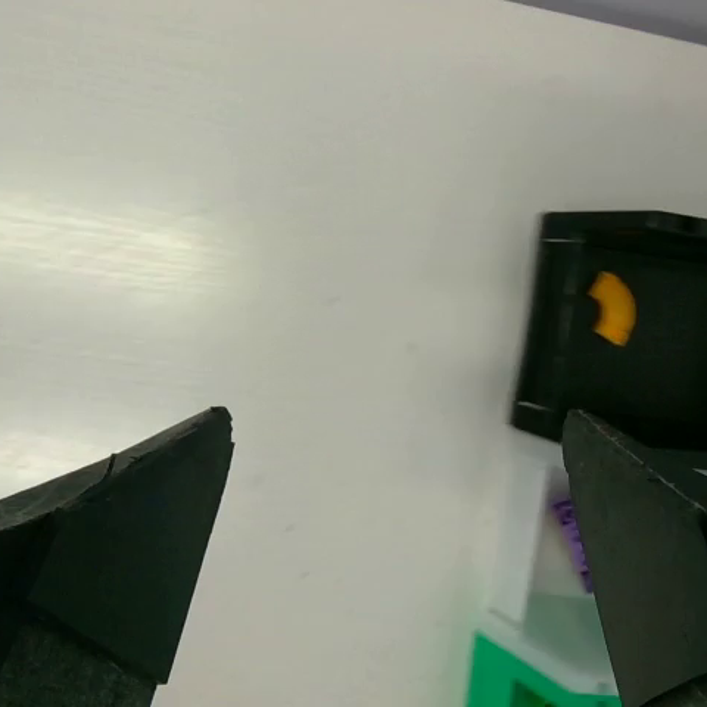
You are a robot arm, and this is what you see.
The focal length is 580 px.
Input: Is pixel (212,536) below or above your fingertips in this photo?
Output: below
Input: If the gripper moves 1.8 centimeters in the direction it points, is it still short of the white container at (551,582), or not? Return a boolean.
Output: true
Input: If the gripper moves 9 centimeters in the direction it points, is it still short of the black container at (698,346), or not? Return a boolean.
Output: true
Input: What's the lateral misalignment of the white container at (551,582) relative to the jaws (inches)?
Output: right: 3.6 inches
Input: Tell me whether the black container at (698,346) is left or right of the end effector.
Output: right
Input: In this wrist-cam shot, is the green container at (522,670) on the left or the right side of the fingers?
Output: right
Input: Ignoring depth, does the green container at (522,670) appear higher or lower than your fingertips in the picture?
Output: lower
